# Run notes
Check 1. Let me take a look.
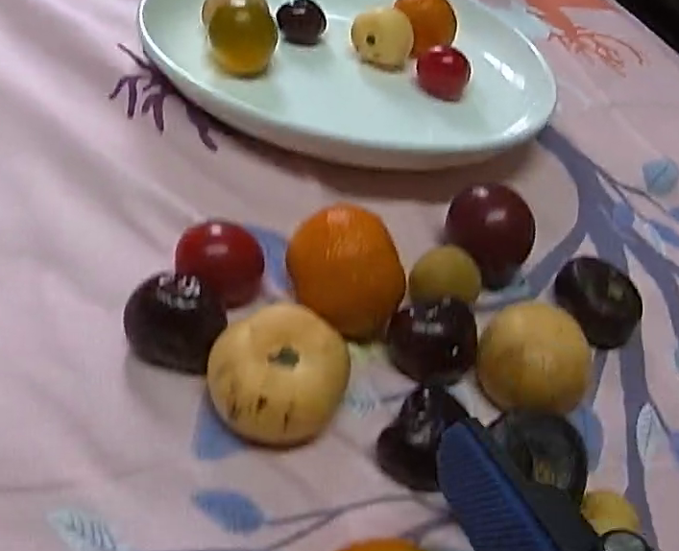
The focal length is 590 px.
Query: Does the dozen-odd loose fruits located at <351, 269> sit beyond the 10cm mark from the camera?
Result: yep
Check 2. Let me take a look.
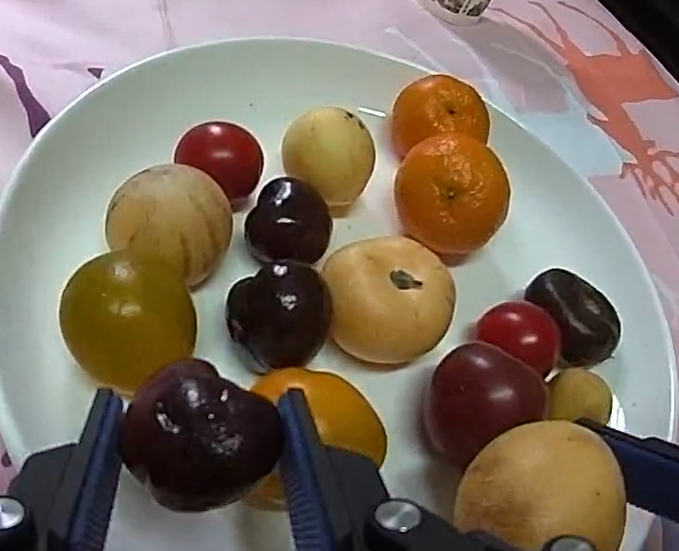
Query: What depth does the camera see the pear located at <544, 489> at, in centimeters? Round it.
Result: The depth is 12cm.
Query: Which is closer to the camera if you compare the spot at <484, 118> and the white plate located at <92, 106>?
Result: the white plate located at <92, 106>
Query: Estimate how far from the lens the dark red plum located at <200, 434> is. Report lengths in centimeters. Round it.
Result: 11cm or so.
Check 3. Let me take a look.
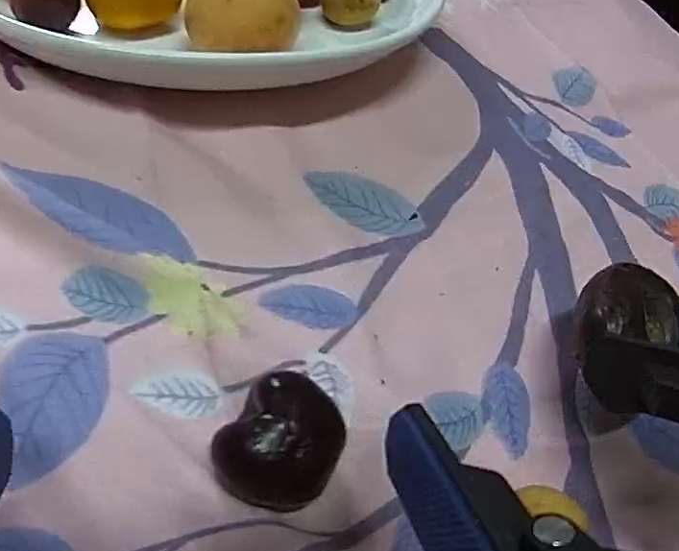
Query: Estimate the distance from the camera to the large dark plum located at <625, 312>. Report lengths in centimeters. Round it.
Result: Close to 16cm.
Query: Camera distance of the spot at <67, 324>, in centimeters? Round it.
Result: Estimated at 15cm.
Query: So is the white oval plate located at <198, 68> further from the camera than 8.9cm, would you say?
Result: yep
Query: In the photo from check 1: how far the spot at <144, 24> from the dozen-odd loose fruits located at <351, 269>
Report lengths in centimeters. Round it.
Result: I get 19cm.
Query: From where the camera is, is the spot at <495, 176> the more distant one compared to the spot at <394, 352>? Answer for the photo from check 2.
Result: yep
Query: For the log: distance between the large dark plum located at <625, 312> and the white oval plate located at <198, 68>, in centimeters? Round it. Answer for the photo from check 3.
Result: Close to 16cm.
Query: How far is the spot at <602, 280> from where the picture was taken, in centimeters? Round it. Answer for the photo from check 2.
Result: It's roughly 25cm from the lens.
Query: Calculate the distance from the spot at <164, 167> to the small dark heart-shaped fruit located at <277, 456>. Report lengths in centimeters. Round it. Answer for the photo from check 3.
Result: Just about 11cm.
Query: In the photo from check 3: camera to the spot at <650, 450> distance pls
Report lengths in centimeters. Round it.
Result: Its depth is about 18cm.
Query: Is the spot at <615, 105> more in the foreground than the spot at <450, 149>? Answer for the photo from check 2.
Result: nope
